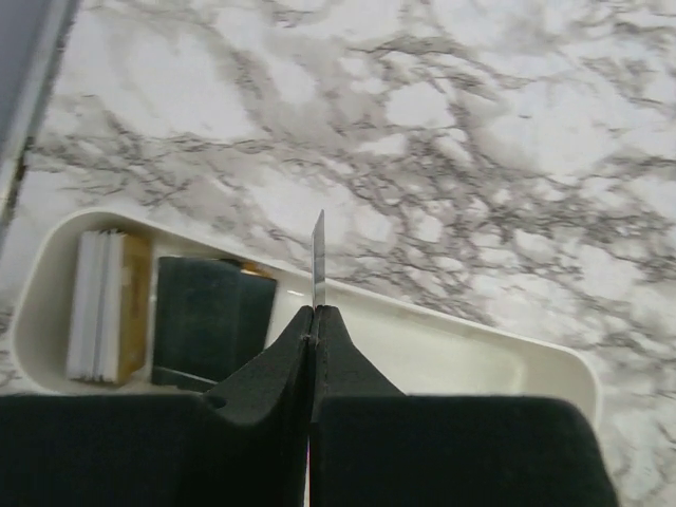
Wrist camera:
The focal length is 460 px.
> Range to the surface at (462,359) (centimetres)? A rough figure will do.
35 centimetres
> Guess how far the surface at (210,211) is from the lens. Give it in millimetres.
332 millimetres
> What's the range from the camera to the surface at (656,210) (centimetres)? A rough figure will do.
39 centimetres
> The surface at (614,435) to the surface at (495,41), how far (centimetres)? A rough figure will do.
34 centimetres
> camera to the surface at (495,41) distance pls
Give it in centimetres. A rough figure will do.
38 centimetres
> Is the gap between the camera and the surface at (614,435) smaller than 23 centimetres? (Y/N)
N
